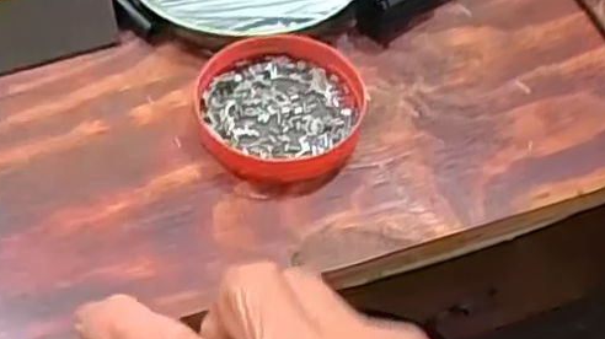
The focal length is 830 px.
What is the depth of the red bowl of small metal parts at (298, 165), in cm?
39.4
